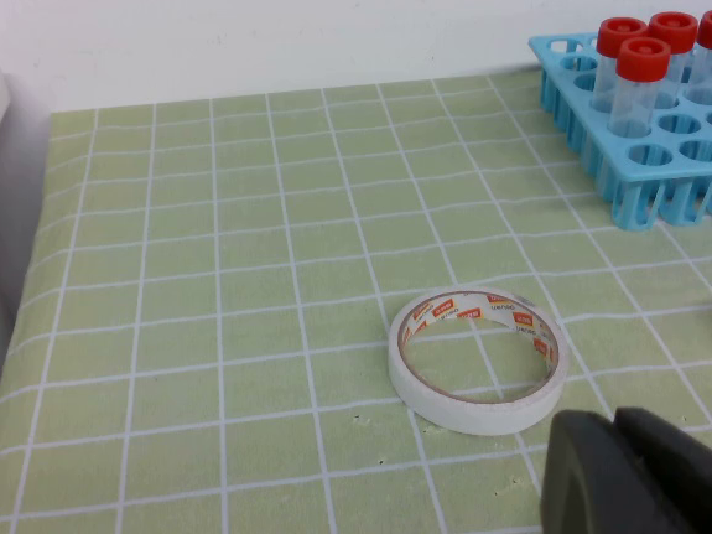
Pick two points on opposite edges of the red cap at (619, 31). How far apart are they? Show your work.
Real size: about 3.3 cm
Edge pixels: (597, 49), (636, 19)
Apparent size = sqrt((636 - 597)^2 + (49 - 19)^2) = 49 px
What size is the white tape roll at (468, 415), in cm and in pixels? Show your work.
Real size: about 9.7 cm
Edge pixels: (389, 360), (567, 360)
Apparent size = 567 - 389 = 178 px
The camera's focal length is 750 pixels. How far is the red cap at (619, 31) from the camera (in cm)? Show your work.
Depth = focal length * real size / apparent size = 750 * 3.3 / 49 = 50.5 cm
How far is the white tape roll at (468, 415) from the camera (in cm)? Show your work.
Depth = focal length * real size / apparent size = 750 * 9.7 / 178 = 40.9 cm
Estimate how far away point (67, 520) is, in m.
0.366
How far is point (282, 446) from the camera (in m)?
0.396
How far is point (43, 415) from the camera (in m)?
0.419
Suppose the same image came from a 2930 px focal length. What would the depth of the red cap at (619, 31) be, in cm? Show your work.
Depth = focal length * real size / apparent size = 2930 * 3.3 / 49 = 197.3 cm
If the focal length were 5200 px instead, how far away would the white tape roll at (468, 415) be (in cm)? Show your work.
Depth = focal length * real size / apparent size = 5200 * 9.7 / 178 = 283.4 cm
